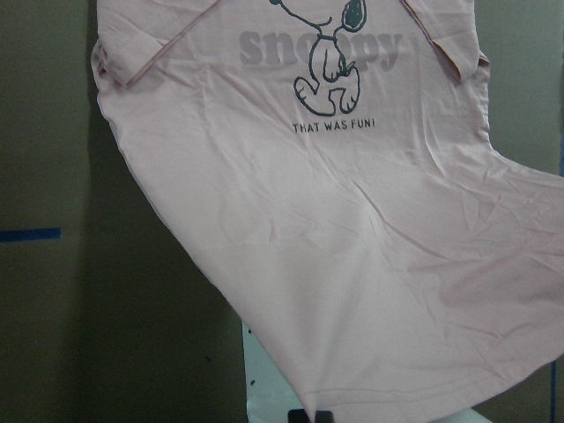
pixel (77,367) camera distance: 0.386 m
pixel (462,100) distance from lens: 0.499 m
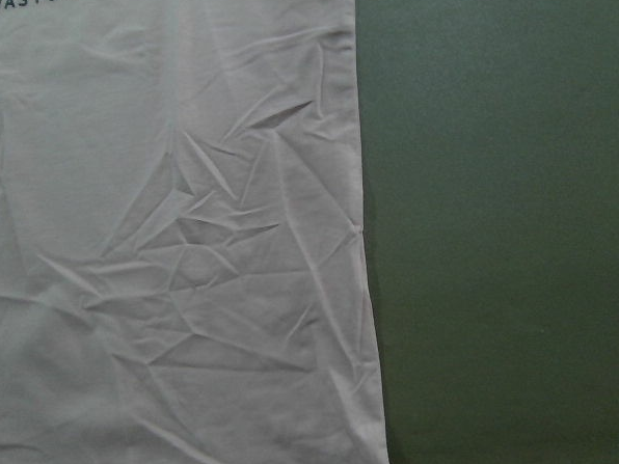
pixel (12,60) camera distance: 0.320 m
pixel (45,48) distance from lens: 0.316 m
